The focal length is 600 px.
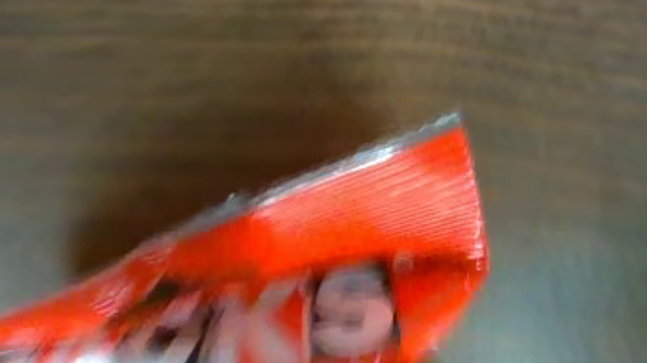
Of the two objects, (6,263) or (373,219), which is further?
(6,263)

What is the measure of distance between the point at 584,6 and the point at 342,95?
2.15 inches

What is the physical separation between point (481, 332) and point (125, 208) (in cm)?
8.9

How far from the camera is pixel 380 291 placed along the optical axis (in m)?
0.112

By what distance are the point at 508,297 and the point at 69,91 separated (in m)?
0.112

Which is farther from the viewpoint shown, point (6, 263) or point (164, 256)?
point (6, 263)

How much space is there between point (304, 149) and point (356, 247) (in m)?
0.033

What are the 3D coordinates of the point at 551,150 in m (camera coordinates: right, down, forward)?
(0.051, -0.007, 0.137)

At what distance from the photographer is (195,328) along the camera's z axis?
110 mm

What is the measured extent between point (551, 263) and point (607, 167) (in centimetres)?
2.5

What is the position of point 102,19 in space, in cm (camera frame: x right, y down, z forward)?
(-4.8, -3.5, 13.1)

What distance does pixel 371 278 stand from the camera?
4.42 inches

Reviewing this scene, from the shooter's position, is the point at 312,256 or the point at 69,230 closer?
the point at 312,256

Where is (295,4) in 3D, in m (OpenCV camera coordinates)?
(-0.006, -0.038, 0.131)

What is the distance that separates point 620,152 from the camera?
13.7 centimetres

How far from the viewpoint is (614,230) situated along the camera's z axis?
140mm

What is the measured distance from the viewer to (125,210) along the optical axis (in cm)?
13.8

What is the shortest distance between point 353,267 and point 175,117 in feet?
0.177

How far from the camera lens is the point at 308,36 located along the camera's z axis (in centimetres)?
13.2

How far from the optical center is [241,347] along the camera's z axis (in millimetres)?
108

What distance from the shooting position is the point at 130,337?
0.109 meters
